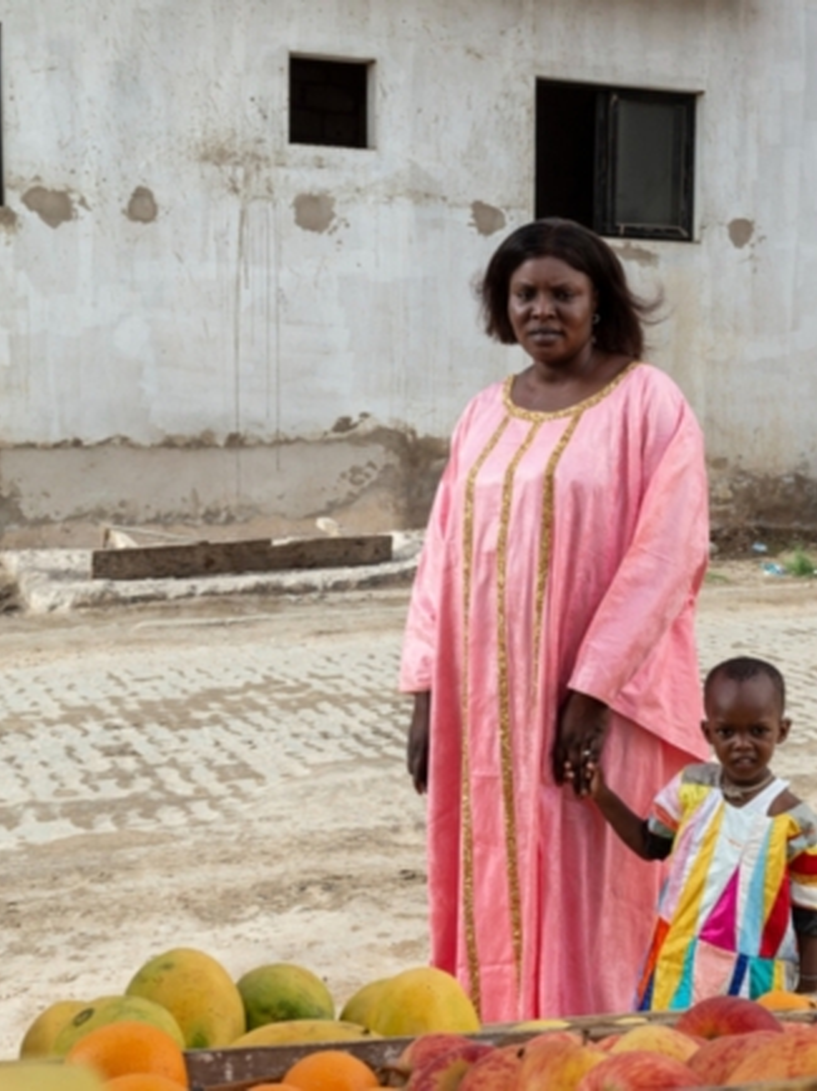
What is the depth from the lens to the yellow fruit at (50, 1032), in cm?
172.3
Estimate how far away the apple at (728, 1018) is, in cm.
156.9
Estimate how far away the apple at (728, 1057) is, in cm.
139.0
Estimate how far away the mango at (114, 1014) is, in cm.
163.7
